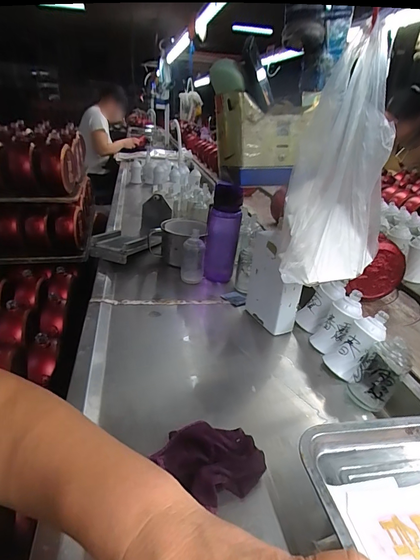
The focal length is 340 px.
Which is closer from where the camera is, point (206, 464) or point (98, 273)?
point (206, 464)

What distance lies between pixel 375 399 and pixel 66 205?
88.4cm

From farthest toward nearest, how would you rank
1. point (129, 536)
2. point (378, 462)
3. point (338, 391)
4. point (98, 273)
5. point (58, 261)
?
point (58, 261)
point (98, 273)
point (338, 391)
point (378, 462)
point (129, 536)

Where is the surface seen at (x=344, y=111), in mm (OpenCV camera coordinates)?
(174, -217, 445)

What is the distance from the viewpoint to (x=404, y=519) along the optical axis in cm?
30.7

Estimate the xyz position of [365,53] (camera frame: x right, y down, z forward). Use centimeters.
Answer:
(19.2, -28.1, 42.6)

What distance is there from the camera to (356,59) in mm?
431

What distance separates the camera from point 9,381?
0.283 meters

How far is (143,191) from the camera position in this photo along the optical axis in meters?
1.648

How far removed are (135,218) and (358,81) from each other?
90.9 cm

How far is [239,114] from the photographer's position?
51.9 cm

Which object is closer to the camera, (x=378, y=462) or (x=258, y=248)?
(x=378, y=462)

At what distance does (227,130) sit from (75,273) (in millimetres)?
689

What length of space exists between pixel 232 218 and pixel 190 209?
0.343 metres

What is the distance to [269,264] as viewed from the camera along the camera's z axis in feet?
2.081

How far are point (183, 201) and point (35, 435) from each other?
3.506ft

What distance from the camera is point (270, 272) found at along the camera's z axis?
2.095 ft

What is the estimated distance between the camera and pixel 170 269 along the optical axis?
861 mm

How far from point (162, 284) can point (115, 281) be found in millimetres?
116

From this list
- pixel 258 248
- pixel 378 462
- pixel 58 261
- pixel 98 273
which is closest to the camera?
pixel 378 462

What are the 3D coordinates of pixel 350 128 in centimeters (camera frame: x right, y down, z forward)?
(17.9, -19.3, 43.8)

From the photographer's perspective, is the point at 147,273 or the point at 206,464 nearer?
the point at 206,464

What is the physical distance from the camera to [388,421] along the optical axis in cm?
38.7
